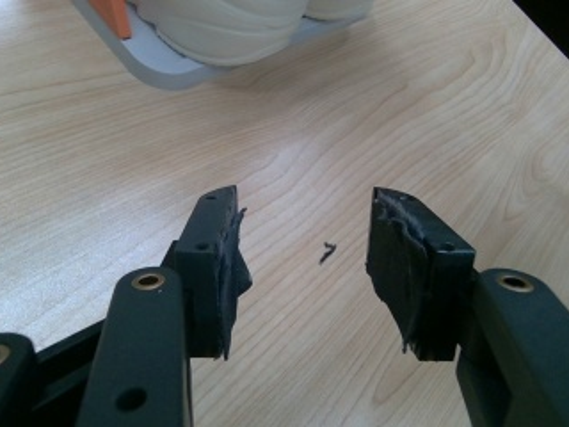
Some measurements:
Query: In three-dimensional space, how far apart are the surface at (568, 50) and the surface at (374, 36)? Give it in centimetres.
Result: 37
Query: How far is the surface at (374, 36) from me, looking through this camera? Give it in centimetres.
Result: 33
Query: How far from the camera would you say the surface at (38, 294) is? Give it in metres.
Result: 0.14
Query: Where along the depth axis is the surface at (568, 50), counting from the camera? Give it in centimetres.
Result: 53
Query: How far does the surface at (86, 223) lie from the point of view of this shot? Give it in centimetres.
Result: 16
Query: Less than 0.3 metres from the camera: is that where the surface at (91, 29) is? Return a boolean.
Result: True
